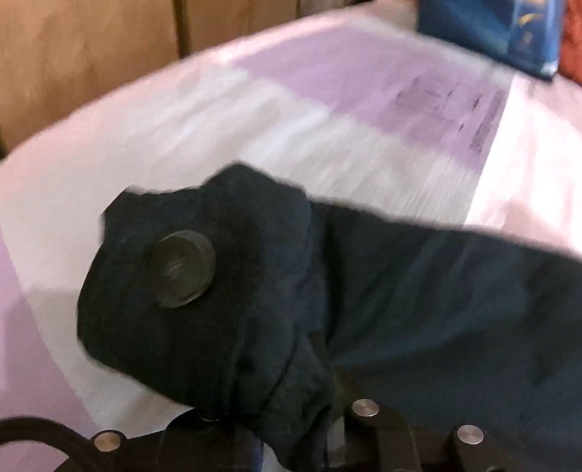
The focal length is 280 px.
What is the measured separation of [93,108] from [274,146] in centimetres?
21.7

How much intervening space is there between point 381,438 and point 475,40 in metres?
0.57

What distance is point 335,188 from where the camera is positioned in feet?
0.57

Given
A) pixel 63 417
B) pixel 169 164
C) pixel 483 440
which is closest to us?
pixel 483 440

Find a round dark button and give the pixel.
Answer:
(183, 268)

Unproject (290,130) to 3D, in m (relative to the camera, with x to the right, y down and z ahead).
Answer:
(0.000, -0.079, 0.212)

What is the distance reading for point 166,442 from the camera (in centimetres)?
5.7

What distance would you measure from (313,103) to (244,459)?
0.25 m

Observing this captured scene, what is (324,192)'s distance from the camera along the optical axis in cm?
17.3

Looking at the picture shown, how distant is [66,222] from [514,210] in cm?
33.2

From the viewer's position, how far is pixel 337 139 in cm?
20.6

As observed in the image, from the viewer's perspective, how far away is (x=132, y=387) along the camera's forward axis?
0.382 feet

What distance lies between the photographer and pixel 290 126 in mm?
216

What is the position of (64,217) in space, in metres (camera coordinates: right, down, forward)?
(-0.166, -0.016, 0.170)

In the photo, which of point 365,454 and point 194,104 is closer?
point 365,454

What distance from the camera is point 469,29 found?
1.120 ft

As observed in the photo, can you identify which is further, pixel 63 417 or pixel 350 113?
pixel 350 113

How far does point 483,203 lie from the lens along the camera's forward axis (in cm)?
17.6
